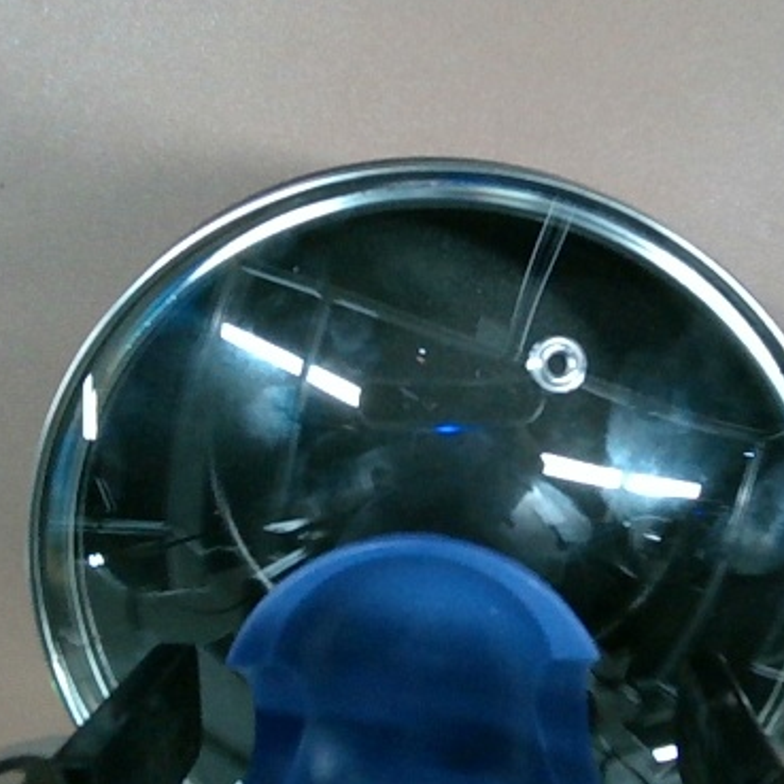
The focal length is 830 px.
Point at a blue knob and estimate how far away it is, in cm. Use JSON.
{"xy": [417, 704], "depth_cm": 13.3}
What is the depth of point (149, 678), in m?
0.134
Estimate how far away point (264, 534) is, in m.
0.178
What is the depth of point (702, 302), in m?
0.161
